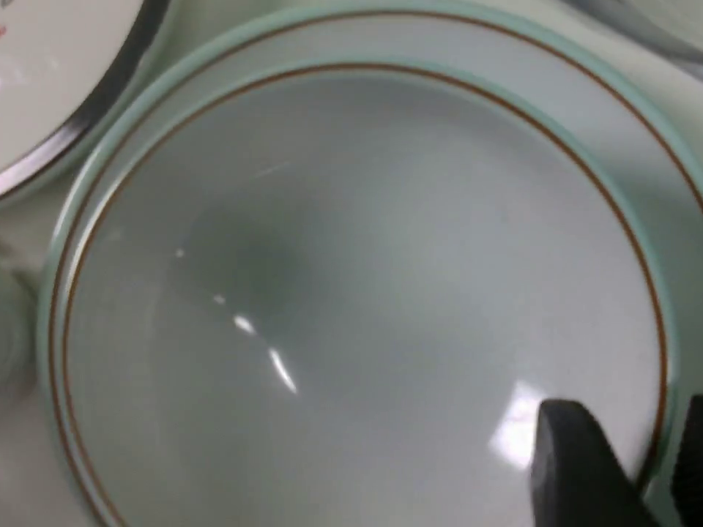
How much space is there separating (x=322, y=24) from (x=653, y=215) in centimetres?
9.9

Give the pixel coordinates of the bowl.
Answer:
(363,292)

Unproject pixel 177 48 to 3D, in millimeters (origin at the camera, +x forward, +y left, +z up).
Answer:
(198, 50, 62)

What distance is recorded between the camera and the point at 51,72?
0.676 feet

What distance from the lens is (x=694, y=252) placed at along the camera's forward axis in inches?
6.19

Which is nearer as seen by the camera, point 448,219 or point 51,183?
point 448,219

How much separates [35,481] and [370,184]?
13.6 centimetres

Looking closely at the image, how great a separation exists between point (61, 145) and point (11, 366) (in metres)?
0.062

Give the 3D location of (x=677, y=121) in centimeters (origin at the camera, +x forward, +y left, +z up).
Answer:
(17.5, -8.7, 3.8)

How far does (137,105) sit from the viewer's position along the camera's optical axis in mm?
187

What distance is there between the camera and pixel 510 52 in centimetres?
17.1

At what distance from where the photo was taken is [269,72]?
0.542ft

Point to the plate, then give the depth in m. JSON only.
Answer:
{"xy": [670, 220], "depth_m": 0.159}

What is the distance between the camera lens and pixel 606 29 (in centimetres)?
18.0

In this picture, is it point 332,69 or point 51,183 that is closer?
point 332,69

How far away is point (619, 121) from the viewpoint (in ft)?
0.539

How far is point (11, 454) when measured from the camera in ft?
0.684

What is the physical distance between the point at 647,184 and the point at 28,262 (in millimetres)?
177
